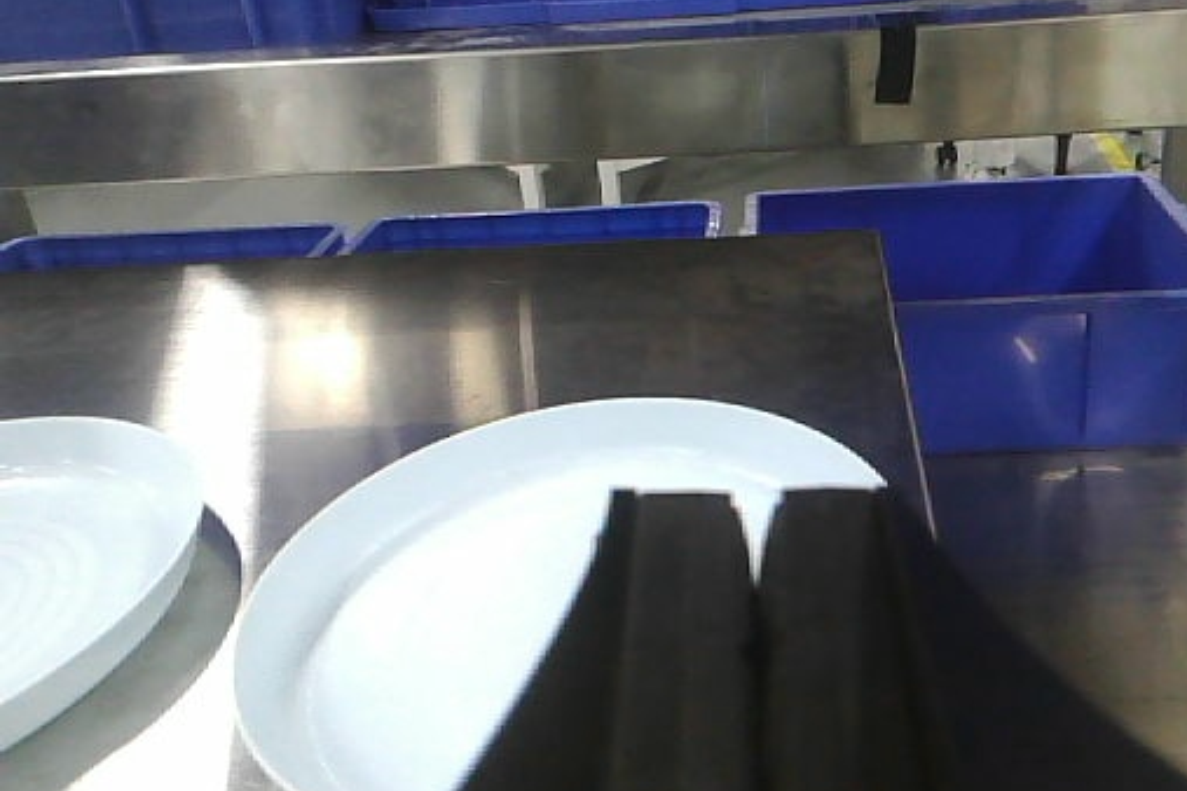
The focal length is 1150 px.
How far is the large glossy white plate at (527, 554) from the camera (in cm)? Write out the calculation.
Actual span ≈ 18.0 cm
Endpoints: (261, 760), (720, 405)
Span in the image = √((720 - 261)² + (760 - 405)²) = 580 px
Distance from the camera = focal length × actual span / span in the image = 1150 × 18.0 / 580 = 35.7 cm
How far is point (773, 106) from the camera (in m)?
0.577
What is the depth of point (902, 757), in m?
0.080
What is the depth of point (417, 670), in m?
0.321
